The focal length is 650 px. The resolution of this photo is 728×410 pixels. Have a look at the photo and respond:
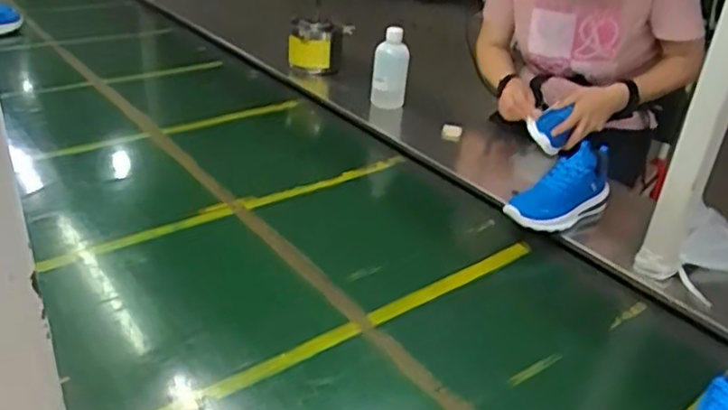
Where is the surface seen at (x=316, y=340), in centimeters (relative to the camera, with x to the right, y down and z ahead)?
(-6.1, 17.4, 83.5)

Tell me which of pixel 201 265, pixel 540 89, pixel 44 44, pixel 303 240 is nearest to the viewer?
pixel 201 265

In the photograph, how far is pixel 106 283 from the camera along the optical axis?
921 millimetres

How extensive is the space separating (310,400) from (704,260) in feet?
2.134

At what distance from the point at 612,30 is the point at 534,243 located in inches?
20.65

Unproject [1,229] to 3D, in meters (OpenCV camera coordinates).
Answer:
(-0.187, 0.013, 0.336)

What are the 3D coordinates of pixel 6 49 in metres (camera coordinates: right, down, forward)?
(-0.885, -0.386, 1.619)

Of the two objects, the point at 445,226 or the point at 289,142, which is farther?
the point at 289,142

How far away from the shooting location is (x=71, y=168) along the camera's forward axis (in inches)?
46.63

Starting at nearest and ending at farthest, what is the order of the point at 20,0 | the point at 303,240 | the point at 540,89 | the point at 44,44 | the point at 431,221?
the point at 303,240
the point at 431,221
the point at 540,89
the point at 44,44
the point at 20,0

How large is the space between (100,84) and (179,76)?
0.645ft

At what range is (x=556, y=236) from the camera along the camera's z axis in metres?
1.042

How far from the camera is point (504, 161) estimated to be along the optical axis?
1447 mm

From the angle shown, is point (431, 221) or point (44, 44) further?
point (44, 44)

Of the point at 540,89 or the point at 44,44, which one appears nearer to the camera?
the point at 540,89

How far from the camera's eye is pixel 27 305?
364 mm

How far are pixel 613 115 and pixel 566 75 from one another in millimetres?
136

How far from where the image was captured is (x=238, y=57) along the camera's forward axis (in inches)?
65.29

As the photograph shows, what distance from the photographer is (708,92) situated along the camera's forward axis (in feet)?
2.754

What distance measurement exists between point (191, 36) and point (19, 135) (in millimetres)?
658

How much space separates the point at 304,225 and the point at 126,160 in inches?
14.20

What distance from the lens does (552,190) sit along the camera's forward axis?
1059mm

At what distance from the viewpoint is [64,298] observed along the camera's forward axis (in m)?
0.910
